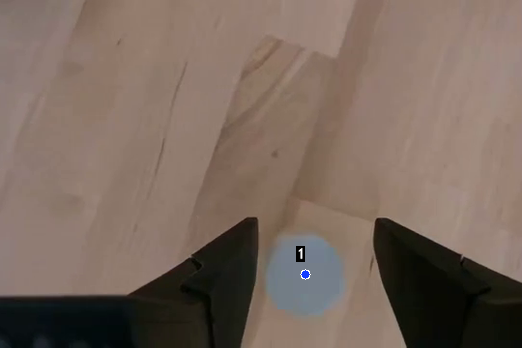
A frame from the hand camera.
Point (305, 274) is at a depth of 5.9in.
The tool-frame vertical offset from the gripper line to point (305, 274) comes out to 1.6in down.
